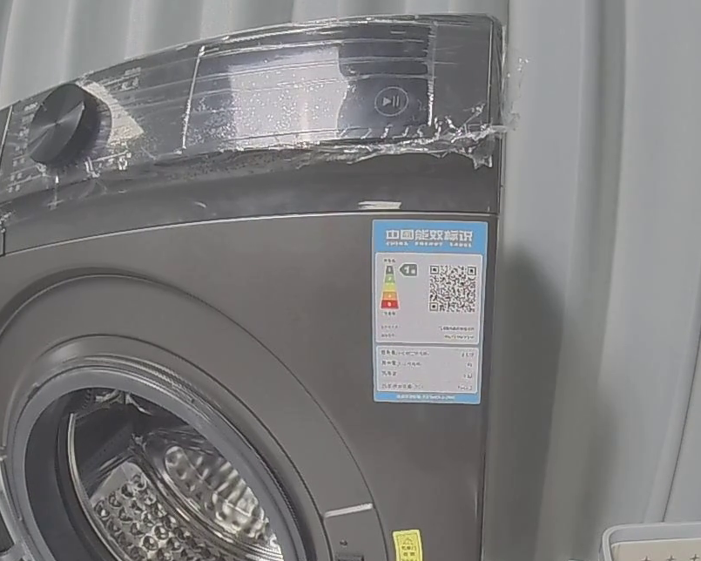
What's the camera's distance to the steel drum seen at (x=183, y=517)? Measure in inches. 24.8 in.
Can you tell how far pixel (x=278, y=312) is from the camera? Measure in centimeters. 29.6 cm.
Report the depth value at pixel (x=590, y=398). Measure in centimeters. 78.7 cm.
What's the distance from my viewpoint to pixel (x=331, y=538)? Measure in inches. 12.0 in.
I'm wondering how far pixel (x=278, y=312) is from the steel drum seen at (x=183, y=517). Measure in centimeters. 51.5 cm.
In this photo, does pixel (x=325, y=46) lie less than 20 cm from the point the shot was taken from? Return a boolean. False
